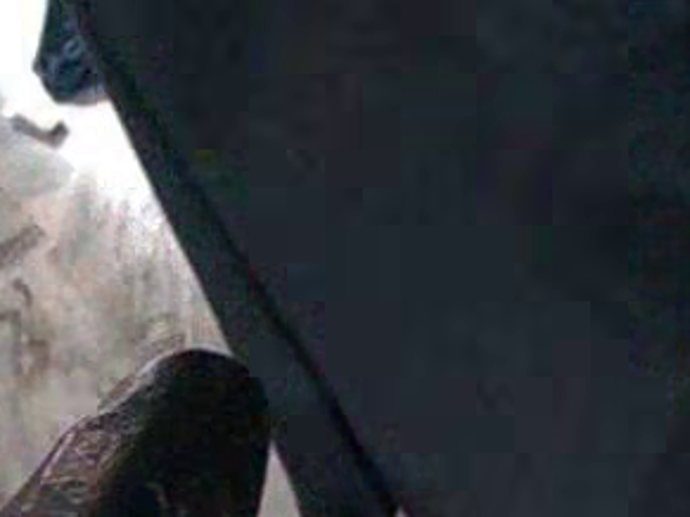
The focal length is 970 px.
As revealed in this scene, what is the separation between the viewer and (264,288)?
0.996 feet

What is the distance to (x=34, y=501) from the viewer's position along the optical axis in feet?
0.232

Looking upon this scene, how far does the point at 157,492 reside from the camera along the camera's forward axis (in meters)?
0.074

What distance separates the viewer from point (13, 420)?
1.118 metres
